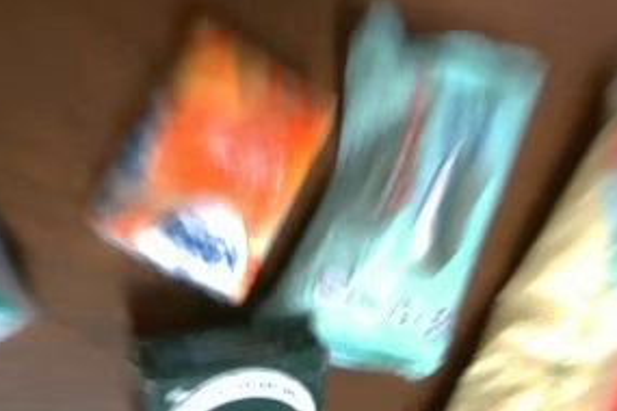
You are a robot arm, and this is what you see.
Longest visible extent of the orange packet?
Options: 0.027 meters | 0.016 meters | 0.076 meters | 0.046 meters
0.076 meters

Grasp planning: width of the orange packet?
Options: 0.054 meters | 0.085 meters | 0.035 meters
0.054 meters

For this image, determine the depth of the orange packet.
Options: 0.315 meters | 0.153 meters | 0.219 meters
0.219 meters

